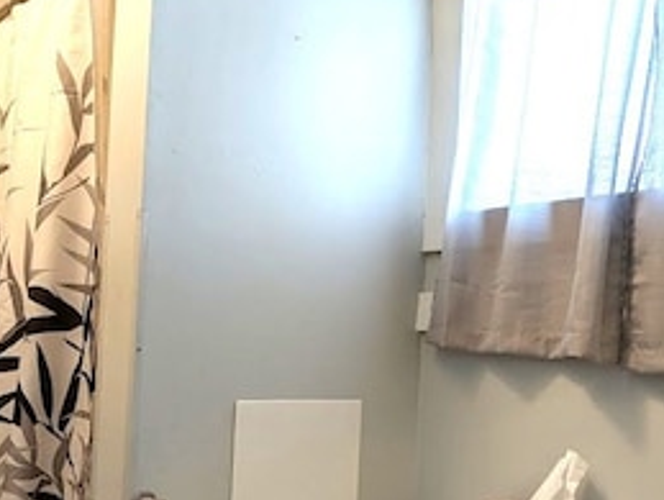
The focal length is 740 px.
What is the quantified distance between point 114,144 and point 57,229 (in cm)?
26

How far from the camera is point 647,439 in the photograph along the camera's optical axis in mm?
1398

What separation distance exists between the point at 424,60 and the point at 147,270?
2.93ft

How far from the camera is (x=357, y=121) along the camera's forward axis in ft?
5.43

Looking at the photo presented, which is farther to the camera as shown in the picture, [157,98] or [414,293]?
[414,293]

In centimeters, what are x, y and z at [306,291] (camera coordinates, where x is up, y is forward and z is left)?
(-9, 153, 6)

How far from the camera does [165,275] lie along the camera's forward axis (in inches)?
51.4

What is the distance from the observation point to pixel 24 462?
1.45 meters

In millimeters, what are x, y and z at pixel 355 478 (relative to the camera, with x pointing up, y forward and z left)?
(-501, 1579, -47)

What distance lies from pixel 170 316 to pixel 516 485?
31.9 inches

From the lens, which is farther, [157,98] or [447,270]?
[447,270]

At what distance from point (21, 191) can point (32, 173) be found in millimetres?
46

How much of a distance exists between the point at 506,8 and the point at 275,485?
44.6 inches

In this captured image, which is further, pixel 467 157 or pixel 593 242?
pixel 467 157

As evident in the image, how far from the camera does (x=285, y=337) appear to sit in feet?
4.86

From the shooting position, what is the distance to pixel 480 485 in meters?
1.60

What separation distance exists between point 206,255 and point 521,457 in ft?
2.56

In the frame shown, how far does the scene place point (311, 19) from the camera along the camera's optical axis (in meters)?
1.59

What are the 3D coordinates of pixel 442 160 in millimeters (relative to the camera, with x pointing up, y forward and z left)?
(194, 1767, -245)

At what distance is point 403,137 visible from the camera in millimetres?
1756

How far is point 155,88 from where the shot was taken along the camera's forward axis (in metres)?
1.32
